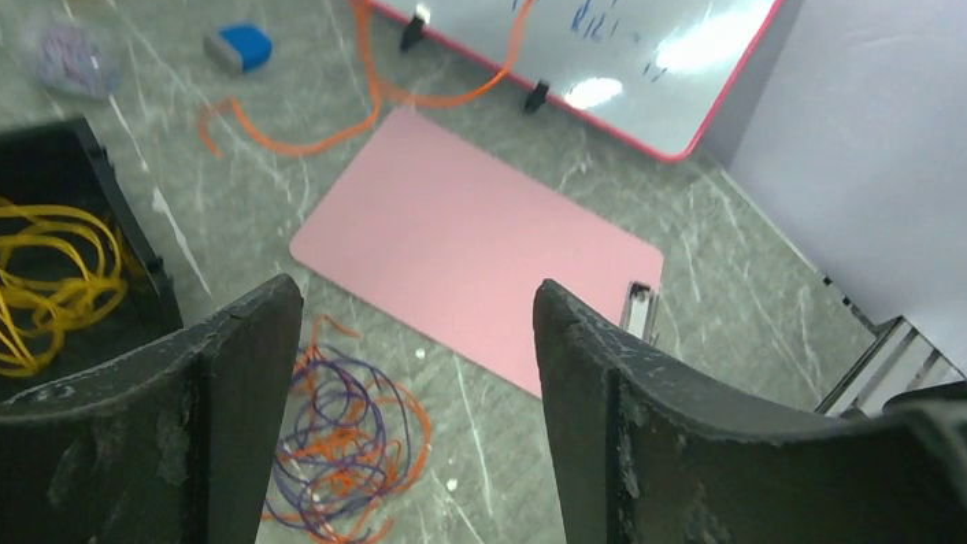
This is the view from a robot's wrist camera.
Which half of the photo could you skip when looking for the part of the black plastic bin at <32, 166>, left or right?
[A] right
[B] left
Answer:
[A]
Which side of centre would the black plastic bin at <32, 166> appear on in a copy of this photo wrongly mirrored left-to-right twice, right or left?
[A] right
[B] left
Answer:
[B]
